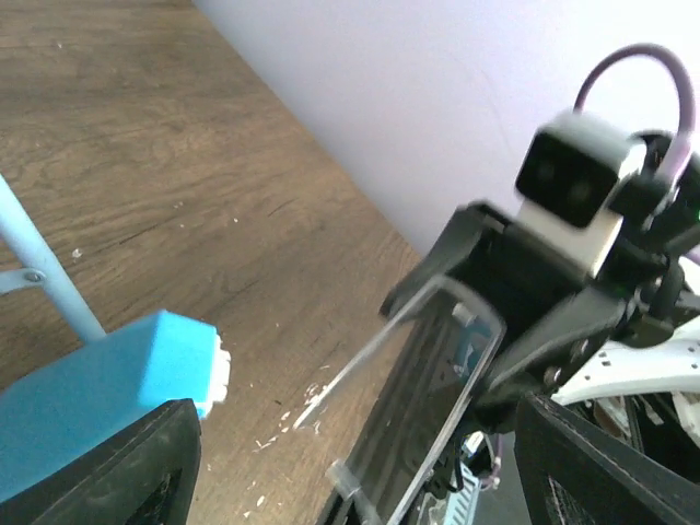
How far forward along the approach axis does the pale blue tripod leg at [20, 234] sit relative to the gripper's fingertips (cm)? approx. 9.9 cm
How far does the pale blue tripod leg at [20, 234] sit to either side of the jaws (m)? left 0.145 m
